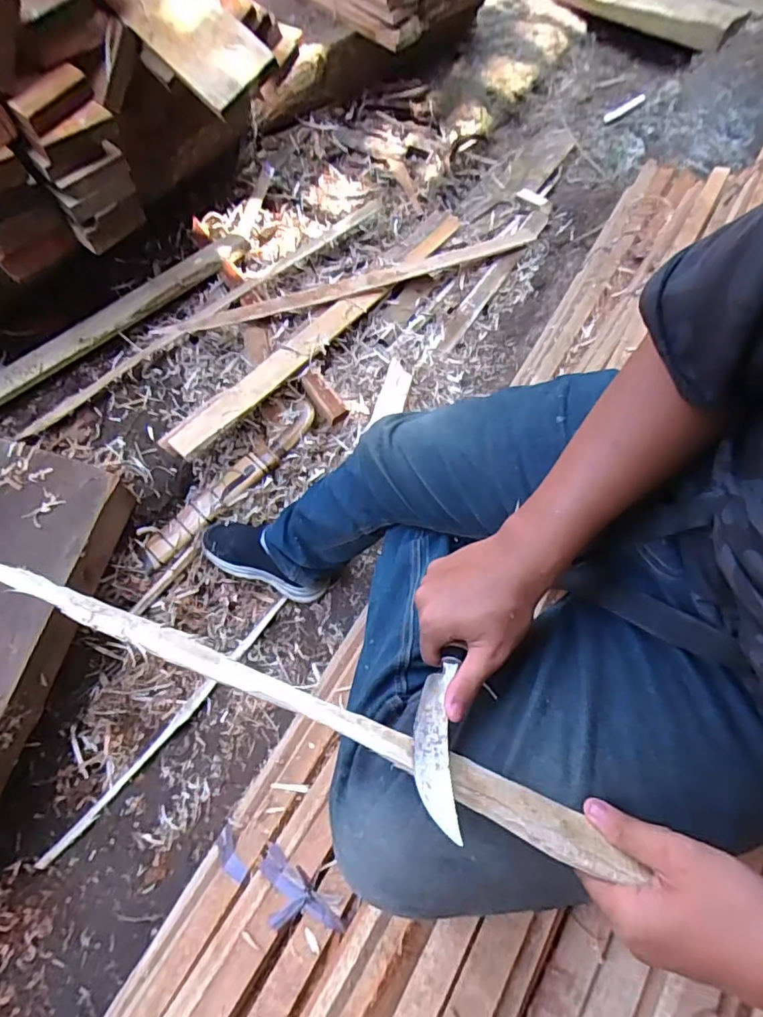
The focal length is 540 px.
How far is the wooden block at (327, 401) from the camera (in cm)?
113.1
